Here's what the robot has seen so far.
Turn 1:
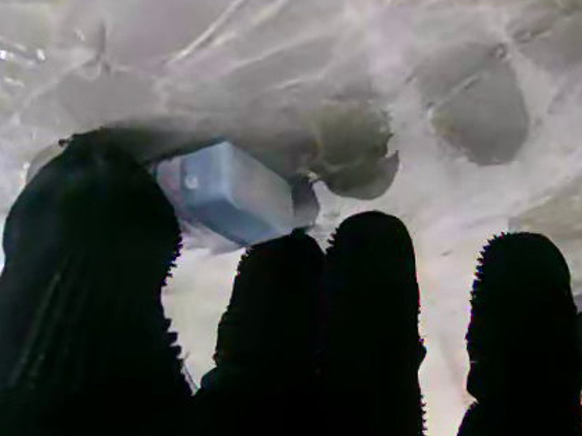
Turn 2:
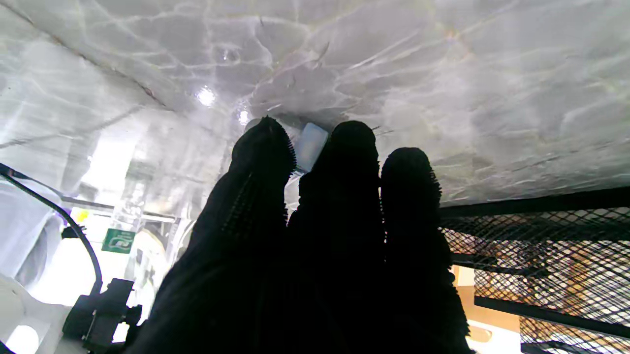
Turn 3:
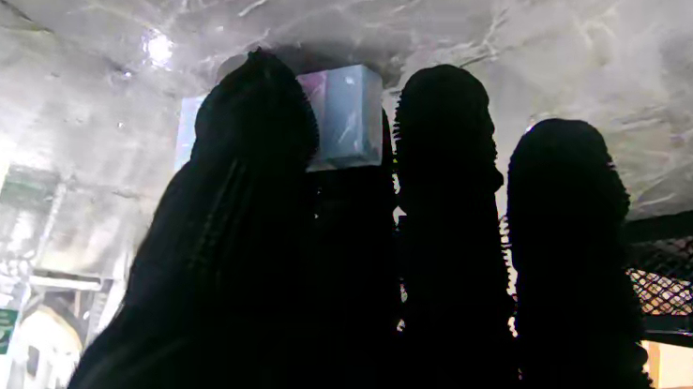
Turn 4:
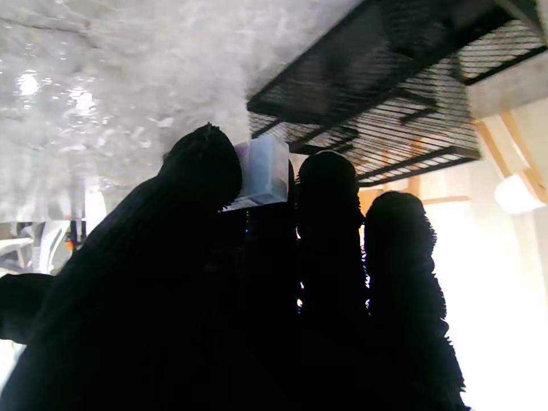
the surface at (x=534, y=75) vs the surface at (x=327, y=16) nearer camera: the surface at (x=327, y=16)
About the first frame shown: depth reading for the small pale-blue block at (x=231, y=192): 119 millimeters
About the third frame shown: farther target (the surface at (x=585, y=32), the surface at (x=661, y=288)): the surface at (x=661, y=288)
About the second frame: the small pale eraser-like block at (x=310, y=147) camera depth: 124 millimeters
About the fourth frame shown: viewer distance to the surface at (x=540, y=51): 199 millimeters
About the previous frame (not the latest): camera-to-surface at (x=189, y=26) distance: 103 millimeters
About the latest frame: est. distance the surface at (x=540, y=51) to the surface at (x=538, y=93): 228 millimeters
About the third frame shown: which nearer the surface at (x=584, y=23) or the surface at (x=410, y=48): the surface at (x=584, y=23)
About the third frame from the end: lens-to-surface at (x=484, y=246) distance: 205 millimeters
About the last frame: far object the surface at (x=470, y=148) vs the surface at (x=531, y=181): the surface at (x=531, y=181)
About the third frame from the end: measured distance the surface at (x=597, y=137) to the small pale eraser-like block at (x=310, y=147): 105 millimeters
